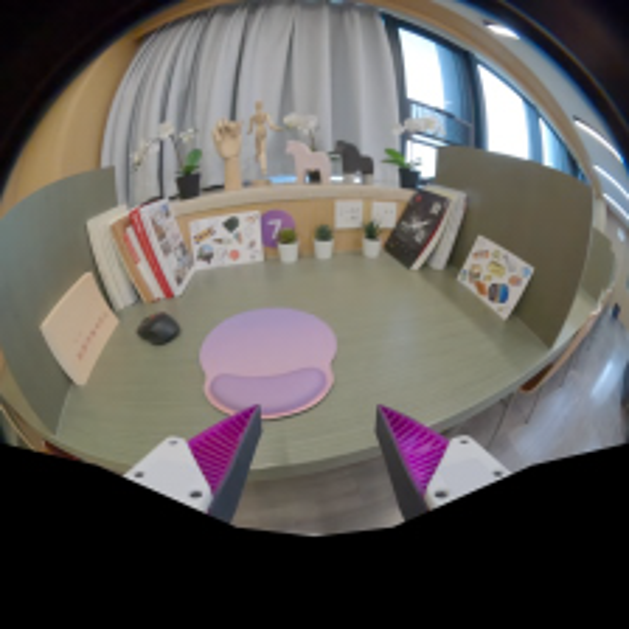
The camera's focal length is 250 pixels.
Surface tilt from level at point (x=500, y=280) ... 67°
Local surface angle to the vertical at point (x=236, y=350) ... 87°
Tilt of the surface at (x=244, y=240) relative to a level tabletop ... 80°
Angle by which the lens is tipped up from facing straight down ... 55°
